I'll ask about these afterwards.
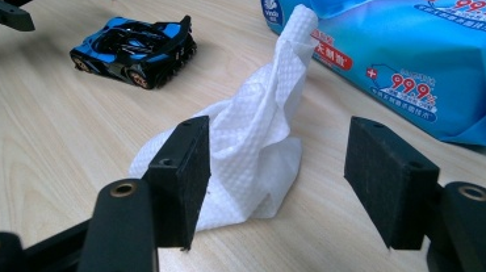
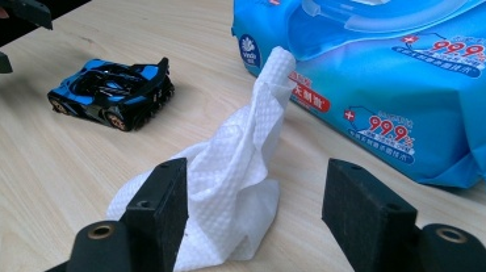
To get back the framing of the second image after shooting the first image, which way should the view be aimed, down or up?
up
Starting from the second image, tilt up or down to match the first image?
down
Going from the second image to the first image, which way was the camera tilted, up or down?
down
